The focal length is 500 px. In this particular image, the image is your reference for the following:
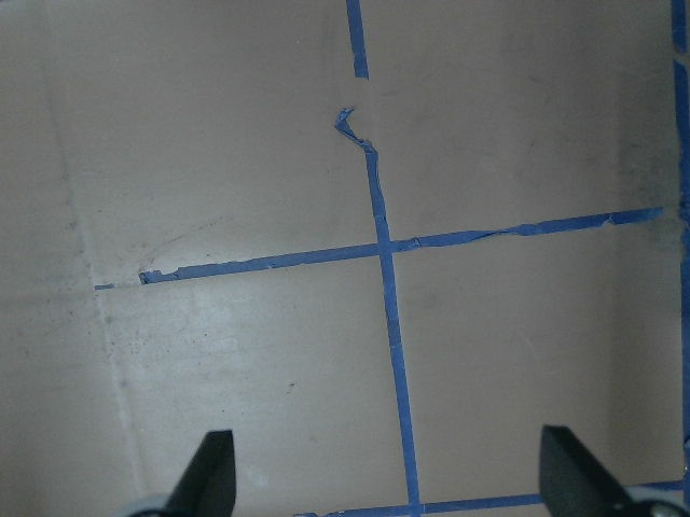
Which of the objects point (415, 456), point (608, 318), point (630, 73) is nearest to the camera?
point (630, 73)

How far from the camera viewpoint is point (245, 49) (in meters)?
0.387

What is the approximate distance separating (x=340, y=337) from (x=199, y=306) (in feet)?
0.404

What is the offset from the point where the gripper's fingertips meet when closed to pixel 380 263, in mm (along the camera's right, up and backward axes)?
(13, 53, -253)

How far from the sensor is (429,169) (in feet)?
1.301

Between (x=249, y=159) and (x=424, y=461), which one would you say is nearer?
(x=249, y=159)

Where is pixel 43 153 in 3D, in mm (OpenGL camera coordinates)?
(-255, 84, -411)

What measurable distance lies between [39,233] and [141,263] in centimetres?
9.2

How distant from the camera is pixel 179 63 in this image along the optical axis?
39.2cm

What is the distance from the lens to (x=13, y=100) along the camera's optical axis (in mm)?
404

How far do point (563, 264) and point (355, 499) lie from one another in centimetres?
27.8

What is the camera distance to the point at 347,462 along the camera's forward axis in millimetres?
447

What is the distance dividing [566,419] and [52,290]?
1.507 ft

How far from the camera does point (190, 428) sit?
449 mm

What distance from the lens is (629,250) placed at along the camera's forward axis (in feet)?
1.311

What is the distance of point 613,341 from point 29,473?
21.34 inches

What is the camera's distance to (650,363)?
41.6 cm

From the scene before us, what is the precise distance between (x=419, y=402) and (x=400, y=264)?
0.124 m

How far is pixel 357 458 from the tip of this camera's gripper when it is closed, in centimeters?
31.1

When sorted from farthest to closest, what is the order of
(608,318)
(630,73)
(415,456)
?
(415,456), (608,318), (630,73)

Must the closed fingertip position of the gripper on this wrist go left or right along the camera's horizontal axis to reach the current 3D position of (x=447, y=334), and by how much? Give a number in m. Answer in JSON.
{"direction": "right", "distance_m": 0.070}

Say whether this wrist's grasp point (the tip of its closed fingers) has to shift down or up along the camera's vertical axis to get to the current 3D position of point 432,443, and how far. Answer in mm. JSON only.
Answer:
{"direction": "down", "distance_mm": 106}

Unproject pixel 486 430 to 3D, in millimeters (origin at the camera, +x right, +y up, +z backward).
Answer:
(118, -153, -435)

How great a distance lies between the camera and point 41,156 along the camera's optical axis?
0.411 metres

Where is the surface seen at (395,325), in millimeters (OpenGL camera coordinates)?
(37, -60, -422)

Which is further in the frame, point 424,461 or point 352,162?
point 424,461
